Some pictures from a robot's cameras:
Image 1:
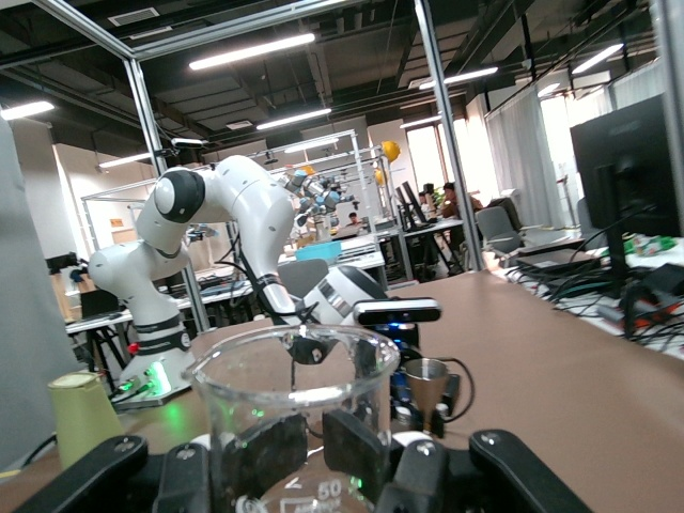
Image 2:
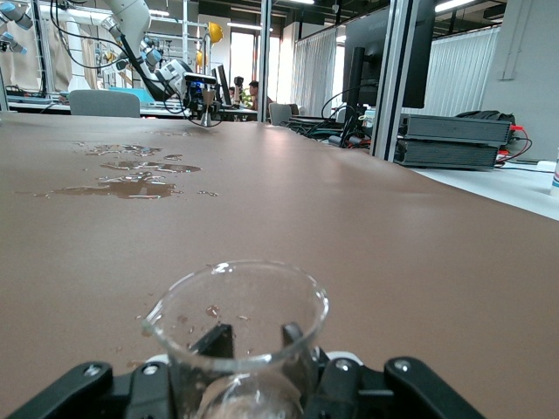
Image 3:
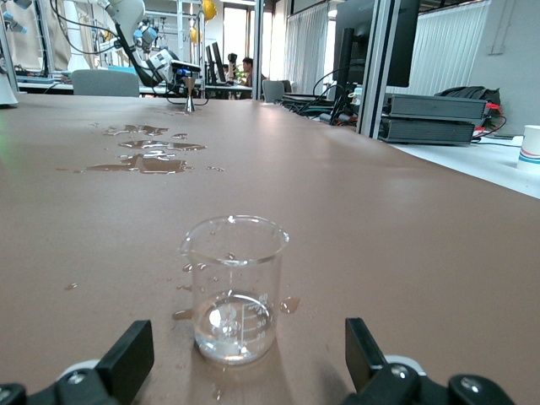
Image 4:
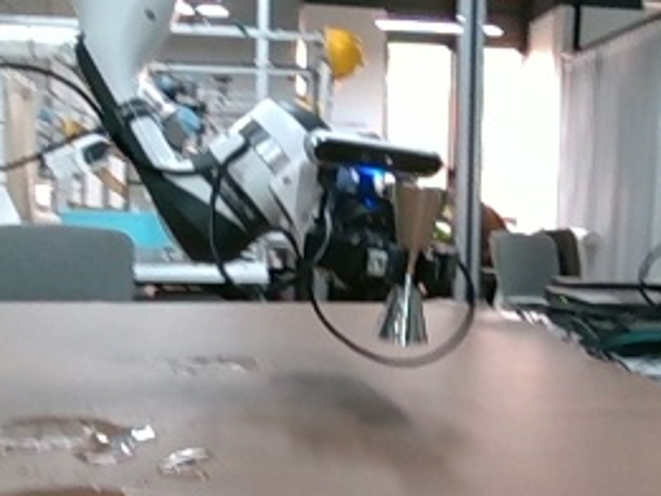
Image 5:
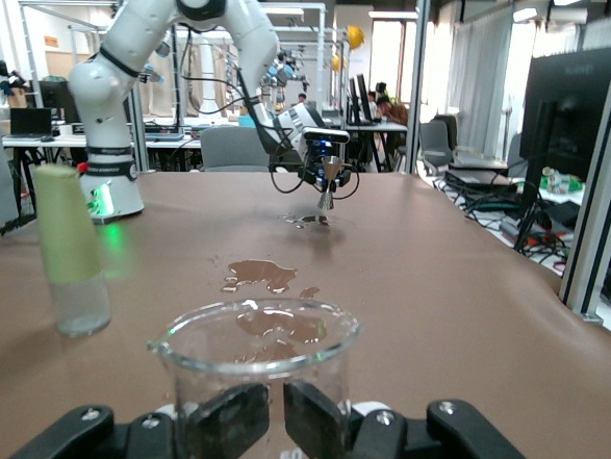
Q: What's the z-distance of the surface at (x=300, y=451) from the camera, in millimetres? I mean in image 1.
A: Approximately 95 millimetres
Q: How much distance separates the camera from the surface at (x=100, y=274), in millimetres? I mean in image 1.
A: Approximately 924 millimetres
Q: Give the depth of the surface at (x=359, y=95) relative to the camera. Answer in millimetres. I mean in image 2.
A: Approximately 1291 millimetres
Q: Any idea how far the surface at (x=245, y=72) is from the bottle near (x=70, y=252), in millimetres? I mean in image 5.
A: Approximately 671 millimetres
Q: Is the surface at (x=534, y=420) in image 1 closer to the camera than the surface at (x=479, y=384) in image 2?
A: No
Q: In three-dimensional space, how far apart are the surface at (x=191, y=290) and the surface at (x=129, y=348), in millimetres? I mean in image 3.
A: Approximately 87 millimetres
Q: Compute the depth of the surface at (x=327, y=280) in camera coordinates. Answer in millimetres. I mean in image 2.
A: Approximately 240 millimetres
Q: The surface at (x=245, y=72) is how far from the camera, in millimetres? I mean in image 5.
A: Approximately 1023 millimetres
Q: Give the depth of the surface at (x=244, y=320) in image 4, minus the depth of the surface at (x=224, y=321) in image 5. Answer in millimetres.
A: 1312 millimetres
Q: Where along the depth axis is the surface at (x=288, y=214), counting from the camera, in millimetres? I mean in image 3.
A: Approximately 343 millimetres
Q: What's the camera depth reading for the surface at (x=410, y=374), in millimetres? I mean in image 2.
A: Approximately 106 millimetres
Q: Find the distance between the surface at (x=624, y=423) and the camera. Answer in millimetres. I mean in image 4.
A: Approximately 777 millimetres
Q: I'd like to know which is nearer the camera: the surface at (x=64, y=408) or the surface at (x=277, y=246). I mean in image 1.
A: The surface at (x=64, y=408)
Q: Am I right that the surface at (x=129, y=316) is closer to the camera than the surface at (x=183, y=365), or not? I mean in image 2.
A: No
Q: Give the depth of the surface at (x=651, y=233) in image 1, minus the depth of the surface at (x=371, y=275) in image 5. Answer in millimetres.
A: 209 millimetres
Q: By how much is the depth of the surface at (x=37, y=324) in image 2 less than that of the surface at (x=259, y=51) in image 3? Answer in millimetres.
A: 1549 millimetres
